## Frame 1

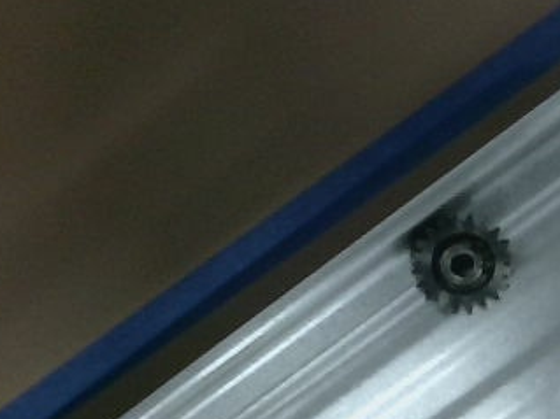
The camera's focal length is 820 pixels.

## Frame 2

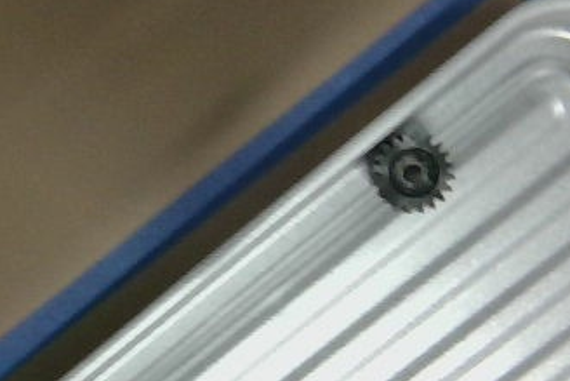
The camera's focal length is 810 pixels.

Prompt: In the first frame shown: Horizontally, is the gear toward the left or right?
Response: right

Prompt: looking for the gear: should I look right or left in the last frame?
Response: right

